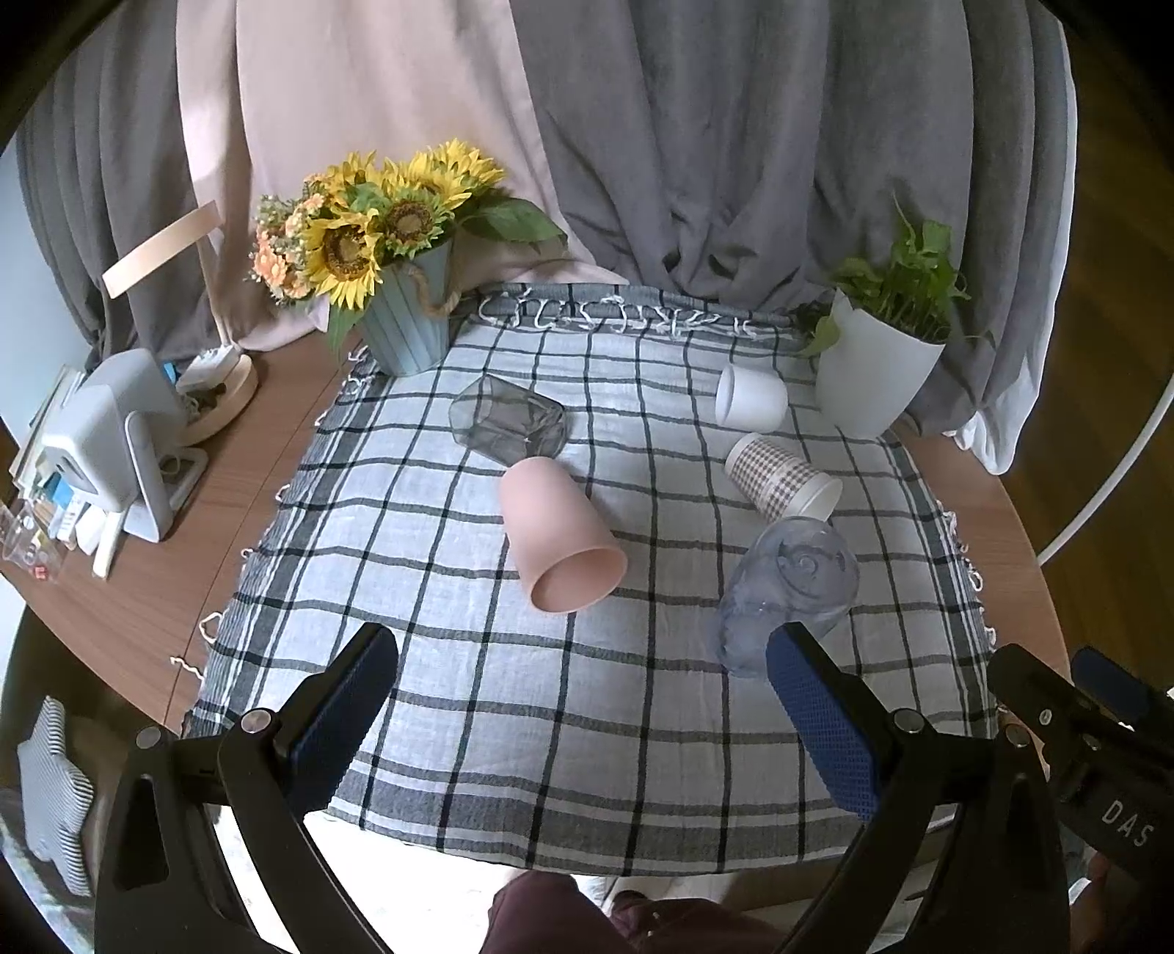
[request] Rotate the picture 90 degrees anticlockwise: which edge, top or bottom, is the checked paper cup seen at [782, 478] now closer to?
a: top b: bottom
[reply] a
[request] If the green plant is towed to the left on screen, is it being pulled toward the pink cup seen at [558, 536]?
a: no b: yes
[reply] b
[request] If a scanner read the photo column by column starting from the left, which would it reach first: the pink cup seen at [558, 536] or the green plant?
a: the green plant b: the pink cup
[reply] b
